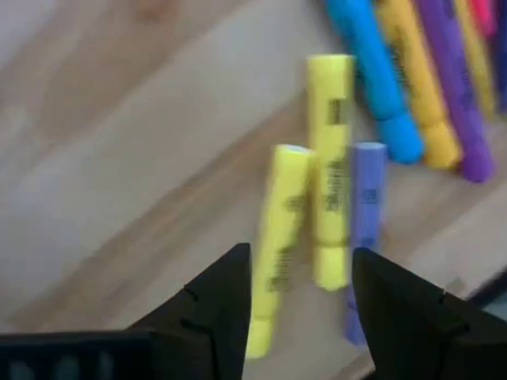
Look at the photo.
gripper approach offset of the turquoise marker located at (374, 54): 70 mm
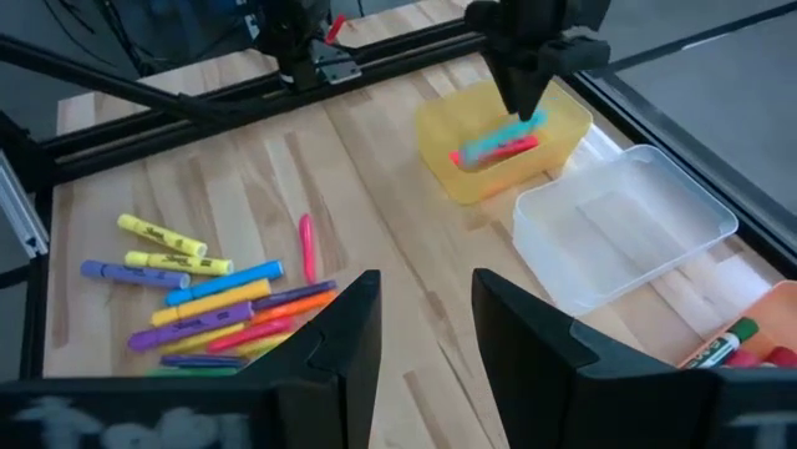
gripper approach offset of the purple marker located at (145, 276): 288 mm
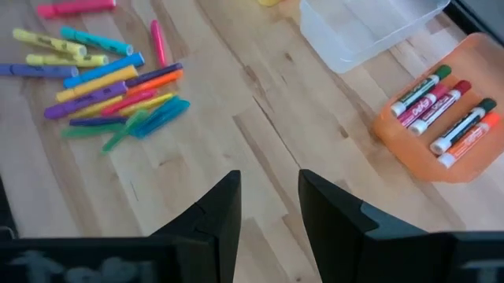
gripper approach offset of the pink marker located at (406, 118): 247 mm
